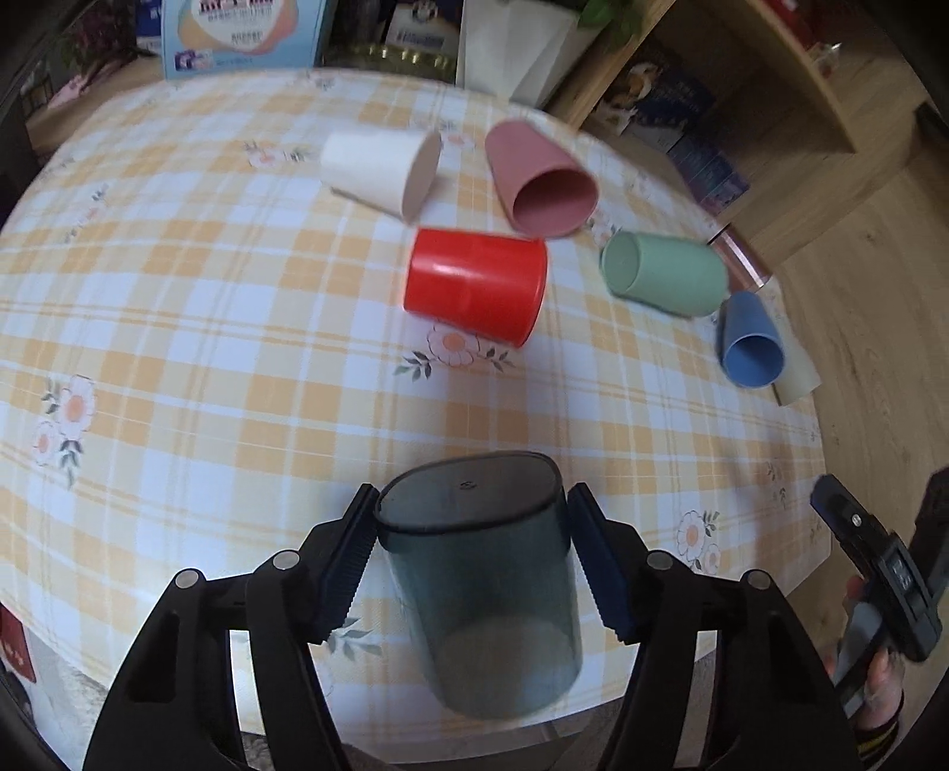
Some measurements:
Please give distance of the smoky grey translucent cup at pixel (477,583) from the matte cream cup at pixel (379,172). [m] 0.213 m
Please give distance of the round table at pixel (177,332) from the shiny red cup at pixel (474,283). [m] 0.168 m
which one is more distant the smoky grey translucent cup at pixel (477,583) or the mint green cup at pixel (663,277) The mint green cup
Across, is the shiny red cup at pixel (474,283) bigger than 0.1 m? Nope
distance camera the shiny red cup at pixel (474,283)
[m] 0.171 m
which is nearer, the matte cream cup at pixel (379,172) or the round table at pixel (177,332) The round table
